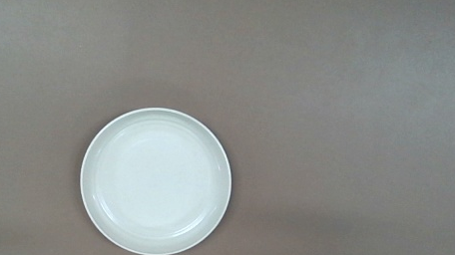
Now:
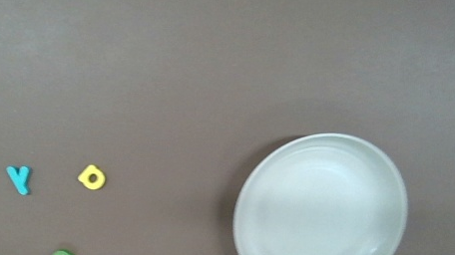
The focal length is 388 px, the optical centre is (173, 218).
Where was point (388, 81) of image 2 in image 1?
[216, 65]
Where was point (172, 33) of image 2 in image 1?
[25, 15]
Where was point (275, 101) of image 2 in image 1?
[118, 78]
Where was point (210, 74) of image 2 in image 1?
[59, 52]
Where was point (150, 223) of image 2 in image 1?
[15, 181]
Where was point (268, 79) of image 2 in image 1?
[110, 59]
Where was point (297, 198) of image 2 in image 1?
[140, 165]
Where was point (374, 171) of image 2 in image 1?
[204, 144]
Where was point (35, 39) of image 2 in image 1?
out of view
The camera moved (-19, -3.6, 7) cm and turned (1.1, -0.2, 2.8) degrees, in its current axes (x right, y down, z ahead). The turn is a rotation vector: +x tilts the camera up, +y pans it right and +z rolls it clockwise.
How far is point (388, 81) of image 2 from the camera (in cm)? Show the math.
Match in image 1: (216, 65)
Lens distortion: small
Corrected for the turn = (216, 65) rotated by (-1.1, 0.2, -2.8) degrees = (210, 72)
Shift in x = 210 - 388 = -178 px
Pixels from centre = 210 - 173 = 37 px
Depth = (focal length * move right - pixels from centre * move ahead) / shift = (388 * (-19) - 37 * 7) / (-178) = (-7372 - 259) / (-178) = -7631 / (-178) = 42.9 cm
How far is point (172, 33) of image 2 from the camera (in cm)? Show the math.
Match in image 1: (25, 15)
Lens distortion: small
Corrected for the turn = (25, 15) rotated by (-1.1, 0.2, -2.8) degrees = (19, 32)
Shift in x = 19 - 172 = -153 px
Pixels from centre = 19 - 173 = -154 px
Depth = (focal length * move right - pixels from centre * move ahead) / shift = (388 * (-19) - (-154) * 7) / (-153) = (-7372 - (-1078)) / (-153) = -6294 / (-153) = 41.1 cm
